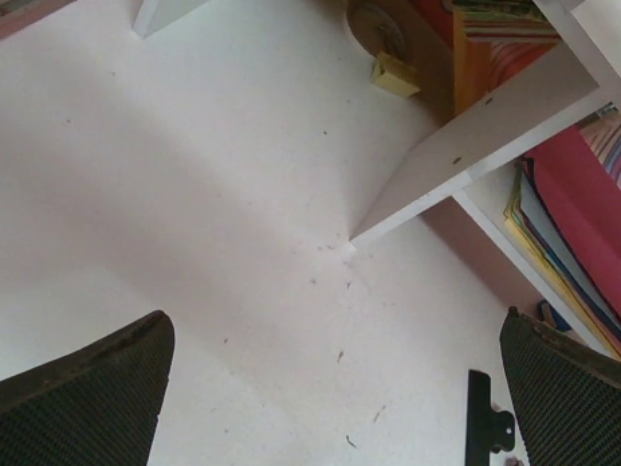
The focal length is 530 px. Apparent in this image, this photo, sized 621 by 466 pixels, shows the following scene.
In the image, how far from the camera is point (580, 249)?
1.369ft

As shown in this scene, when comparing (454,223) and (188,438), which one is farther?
(454,223)

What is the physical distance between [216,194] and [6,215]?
0.462 ft

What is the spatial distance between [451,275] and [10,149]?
0.388 meters

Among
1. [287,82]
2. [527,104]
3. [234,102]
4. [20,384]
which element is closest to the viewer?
[20,384]

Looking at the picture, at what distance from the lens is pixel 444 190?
38.2 centimetres

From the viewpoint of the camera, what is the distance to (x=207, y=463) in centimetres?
32.8

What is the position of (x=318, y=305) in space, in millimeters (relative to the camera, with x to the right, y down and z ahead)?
(7, 58, 421)

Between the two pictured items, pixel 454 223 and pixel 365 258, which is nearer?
pixel 365 258

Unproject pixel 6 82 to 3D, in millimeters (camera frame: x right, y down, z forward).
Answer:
(-197, -97, 357)

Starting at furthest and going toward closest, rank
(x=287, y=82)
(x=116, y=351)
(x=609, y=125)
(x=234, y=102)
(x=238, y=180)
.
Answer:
(x=609, y=125) → (x=287, y=82) → (x=234, y=102) → (x=238, y=180) → (x=116, y=351)

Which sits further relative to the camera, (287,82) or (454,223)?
(454,223)

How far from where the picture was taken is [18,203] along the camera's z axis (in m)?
0.331

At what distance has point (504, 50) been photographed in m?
0.689

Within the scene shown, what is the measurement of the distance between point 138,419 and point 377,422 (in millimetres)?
316

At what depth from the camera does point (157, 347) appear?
13.8 centimetres

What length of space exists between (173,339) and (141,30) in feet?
1.120

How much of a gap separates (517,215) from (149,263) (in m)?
0.266

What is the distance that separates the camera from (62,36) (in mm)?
392

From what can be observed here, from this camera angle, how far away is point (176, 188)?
393mm

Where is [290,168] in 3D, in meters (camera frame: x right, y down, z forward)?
(-0.017, -0.055, 0.462)

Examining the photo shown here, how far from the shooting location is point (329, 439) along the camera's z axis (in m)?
0.380

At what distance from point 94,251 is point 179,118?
0.130 metres
